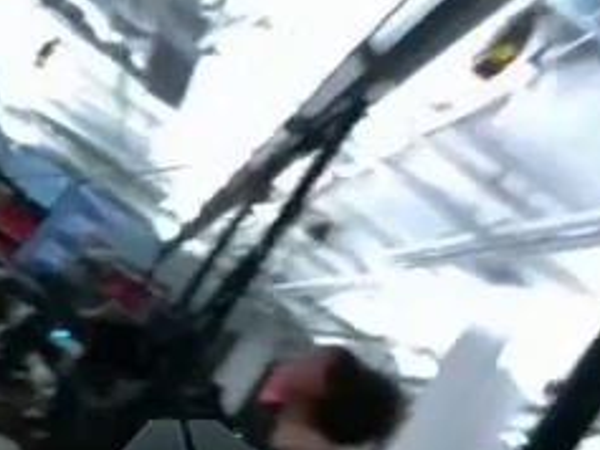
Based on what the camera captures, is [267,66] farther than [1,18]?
No

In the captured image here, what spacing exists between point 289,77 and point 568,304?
176.6cm

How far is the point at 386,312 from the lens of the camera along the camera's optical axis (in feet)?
15.15

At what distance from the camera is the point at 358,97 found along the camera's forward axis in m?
2.95

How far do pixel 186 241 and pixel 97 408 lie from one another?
4.06 m

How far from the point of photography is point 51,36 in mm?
4651

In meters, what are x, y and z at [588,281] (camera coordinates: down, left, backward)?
(0.296, -1.370, -4.388)

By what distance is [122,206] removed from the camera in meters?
4.58

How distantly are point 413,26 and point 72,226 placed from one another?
1789 mm

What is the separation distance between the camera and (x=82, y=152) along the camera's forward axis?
460.2cm

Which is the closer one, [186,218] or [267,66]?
[267,66]

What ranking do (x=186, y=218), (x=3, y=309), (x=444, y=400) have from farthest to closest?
(x=186, y=218) > (x=444, y=400) > (x=3, y=309)

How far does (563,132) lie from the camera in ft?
12.23

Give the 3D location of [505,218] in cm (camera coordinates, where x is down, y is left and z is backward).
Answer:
(-1.6, -98.7, -443.6)

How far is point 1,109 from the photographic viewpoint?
4.58 metres

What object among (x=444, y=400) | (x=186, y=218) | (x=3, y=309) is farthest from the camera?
(x=186, y=218)

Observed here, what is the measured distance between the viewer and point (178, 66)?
14.938 feet

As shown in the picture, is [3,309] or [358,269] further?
[358,269]

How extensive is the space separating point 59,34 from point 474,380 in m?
2.91

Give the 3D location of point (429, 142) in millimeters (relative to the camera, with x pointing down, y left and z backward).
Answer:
(-390, -599, -4316)

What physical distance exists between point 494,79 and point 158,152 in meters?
1.96

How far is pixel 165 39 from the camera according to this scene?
445.2cm

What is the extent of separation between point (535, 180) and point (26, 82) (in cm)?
273.3
